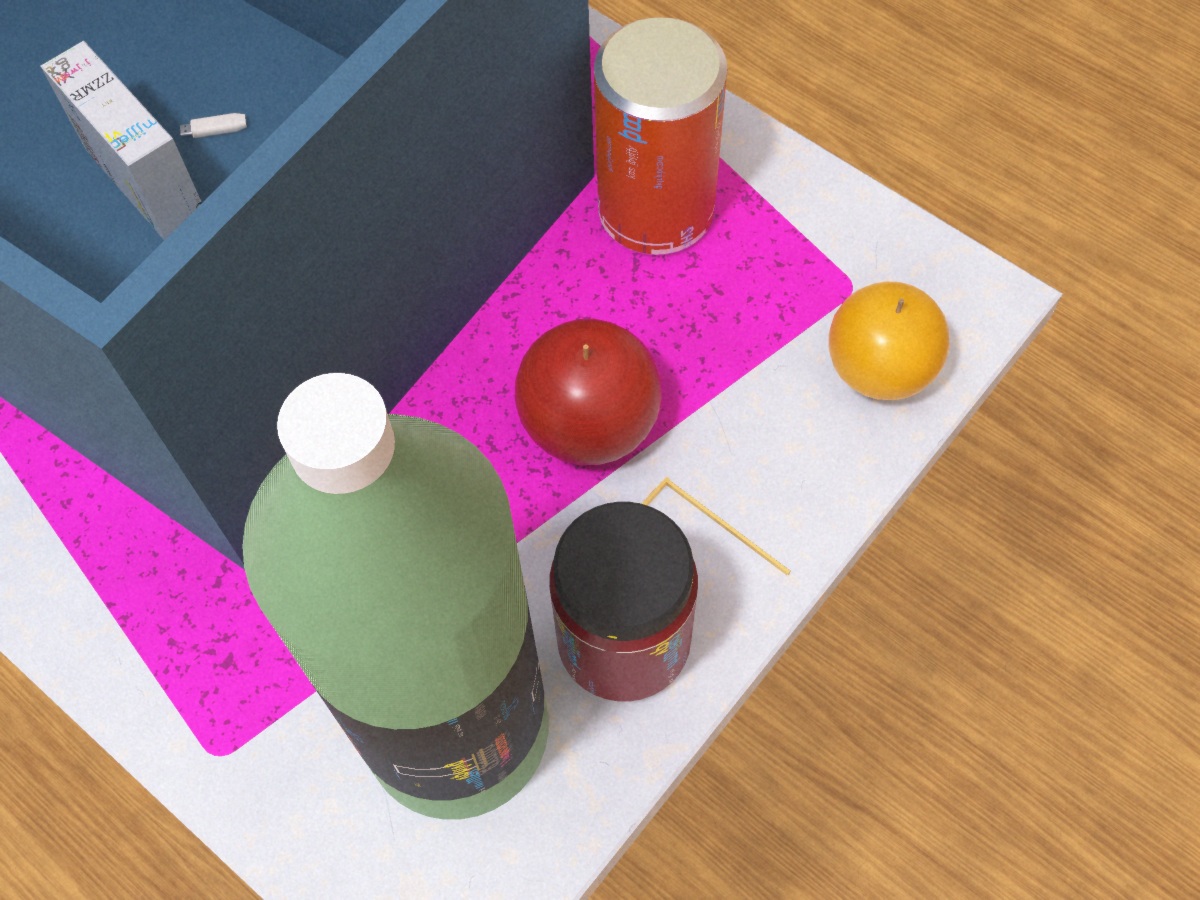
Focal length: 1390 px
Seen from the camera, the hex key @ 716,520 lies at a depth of 70.3 cm.
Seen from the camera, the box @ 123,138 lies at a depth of 72.7 cm.
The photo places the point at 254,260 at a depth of 55.3 cm.
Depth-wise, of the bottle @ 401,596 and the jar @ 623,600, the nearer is the bottle.
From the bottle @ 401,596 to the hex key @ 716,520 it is 30.7 cm.
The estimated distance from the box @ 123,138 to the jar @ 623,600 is 37.4 cm.
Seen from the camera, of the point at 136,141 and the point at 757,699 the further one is the point at 757,699.
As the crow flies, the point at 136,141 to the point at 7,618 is 25.3 cm.
